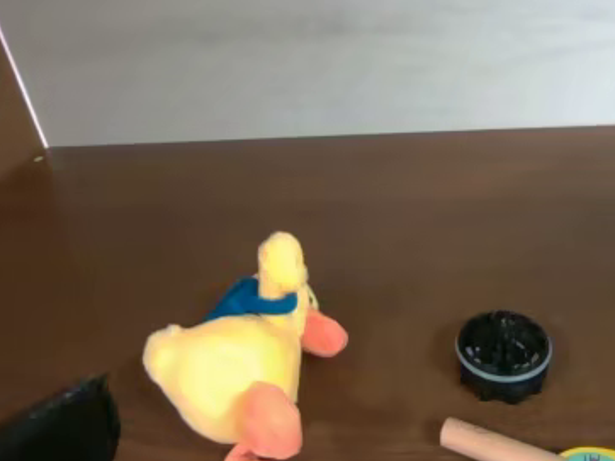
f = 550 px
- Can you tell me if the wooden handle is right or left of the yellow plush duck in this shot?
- Right
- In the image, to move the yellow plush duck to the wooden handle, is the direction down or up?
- Down
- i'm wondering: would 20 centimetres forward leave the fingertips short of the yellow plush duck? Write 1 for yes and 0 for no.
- 0
